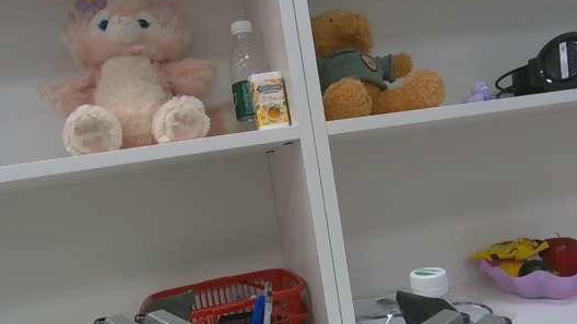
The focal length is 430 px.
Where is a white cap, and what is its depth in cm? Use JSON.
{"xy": [427, 280], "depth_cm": 37.8}
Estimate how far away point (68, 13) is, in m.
0.72
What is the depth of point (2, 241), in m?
0.71
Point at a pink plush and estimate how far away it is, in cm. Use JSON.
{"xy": [136, 94], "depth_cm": 60.5}
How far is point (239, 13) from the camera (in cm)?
77.2
